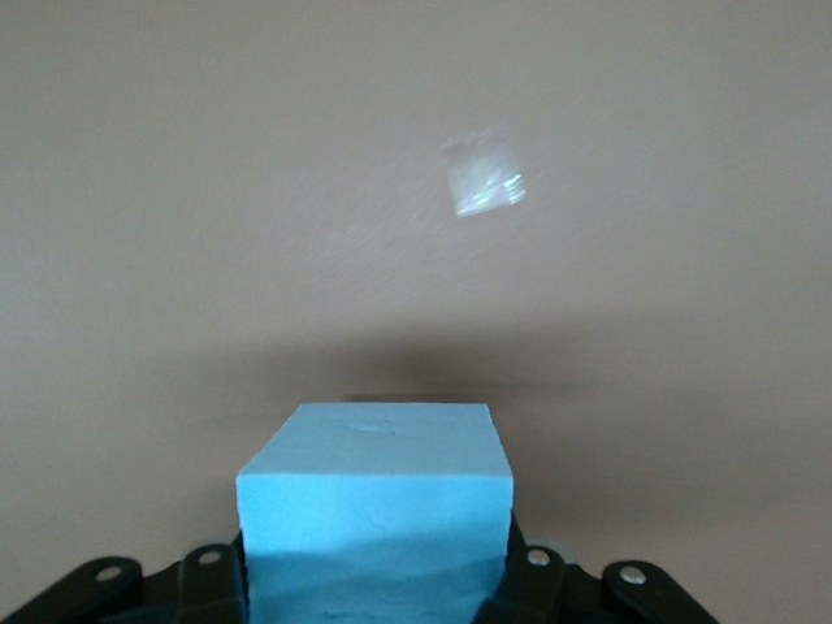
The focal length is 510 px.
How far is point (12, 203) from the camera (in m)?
0.192
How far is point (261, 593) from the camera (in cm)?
11.3
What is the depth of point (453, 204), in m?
0.188
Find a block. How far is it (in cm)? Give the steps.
Location: (373, 506)
Opposite edges: (239, 513), (510, 513)
Span in the image = 510 - 239 = 271 px
Real span ~ 6.0 cm
Depth = focal length * real span / span in the image = 510 * 6.0 / 271 = 11.3 cm
